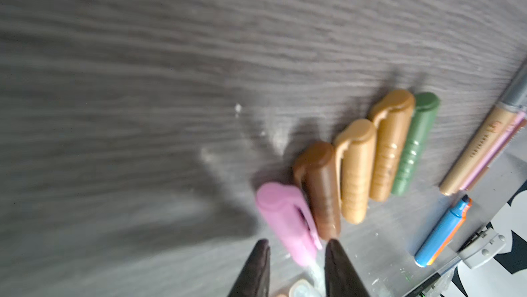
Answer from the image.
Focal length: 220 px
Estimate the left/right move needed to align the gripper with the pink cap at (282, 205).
left: 0.4 centimeters
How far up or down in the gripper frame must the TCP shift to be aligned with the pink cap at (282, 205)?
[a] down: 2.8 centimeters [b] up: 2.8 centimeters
b
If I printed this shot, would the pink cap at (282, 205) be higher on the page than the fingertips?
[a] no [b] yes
b
